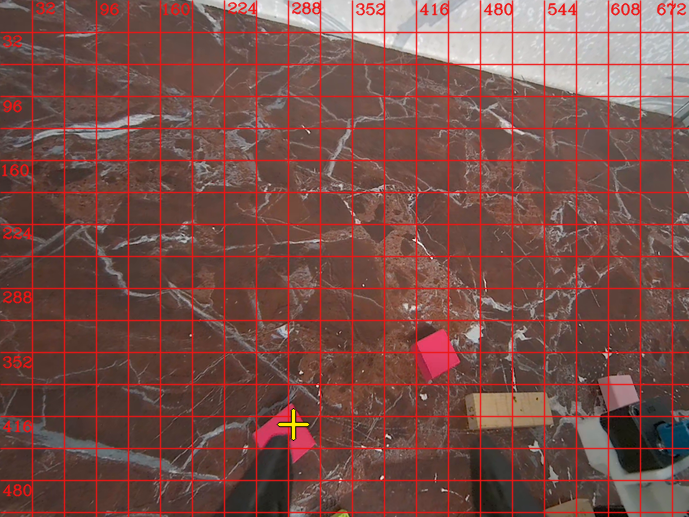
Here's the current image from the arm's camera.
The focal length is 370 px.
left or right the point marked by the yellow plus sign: left
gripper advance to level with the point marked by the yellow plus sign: 115 mm
